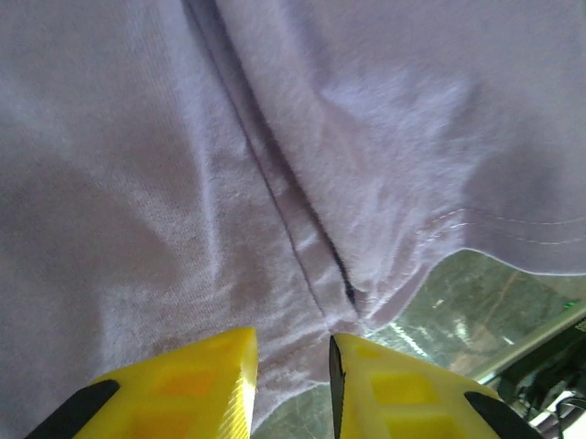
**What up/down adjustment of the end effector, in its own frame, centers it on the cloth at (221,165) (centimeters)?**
The TCP, moving up or down in the gripper's frame to center on the cloth at (221,165), needs to go 4.8 cm up.

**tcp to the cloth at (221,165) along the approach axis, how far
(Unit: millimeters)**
The cloth at (221,165) is 8 mm ahead.

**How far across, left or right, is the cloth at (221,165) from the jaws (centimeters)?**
1.6 cm left to line up with the cloth at (221,165).

